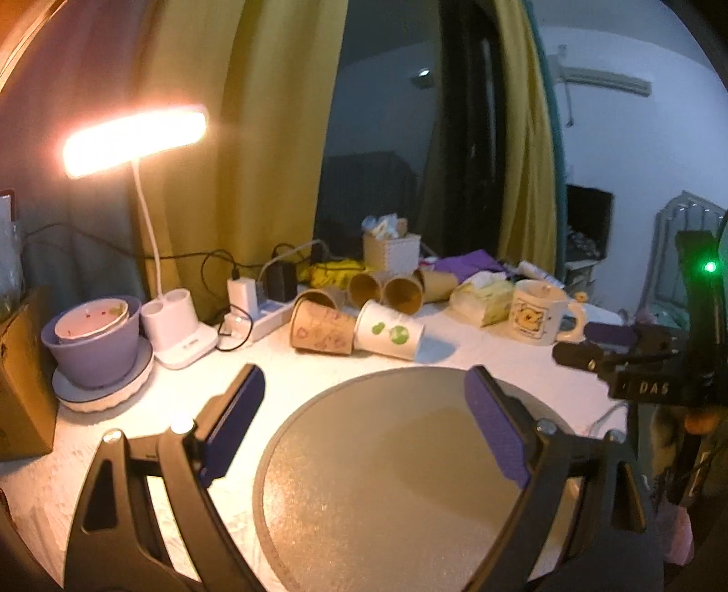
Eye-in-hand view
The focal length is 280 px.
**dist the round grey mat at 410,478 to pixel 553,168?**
131 centimeters

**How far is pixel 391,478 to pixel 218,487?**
15 centimeters

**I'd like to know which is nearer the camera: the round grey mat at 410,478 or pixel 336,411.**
The round grey mat at 410,478

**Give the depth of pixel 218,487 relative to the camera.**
17 centimeters

